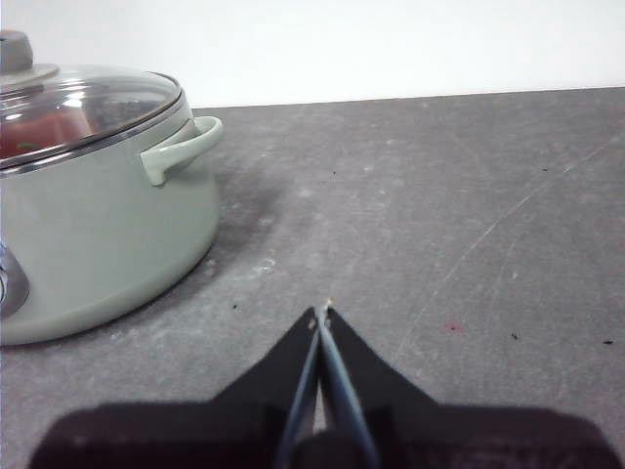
### How far from the camera would you say the surface at column 295, row 255 is (inches)? A rough figure will do. Digits only.
15

### Is it the case that the surface at column 582, row 117 lies farther from the camera than the surface at column 14, row 232? Write 1 for yes and 0 for no.
1

### Does the surface at column 262, row 219 fall at a range of less than 30 inches from the camera? Write 1 for yes and 0 for no.
1

### does the camera sit more than 70 inches from the surface at column 121, row 63
Write 1 for yes and 0 for no.
0

### Range to the surface at column 235, row 79 (inches)? A rough figure will do. Digits only.
31

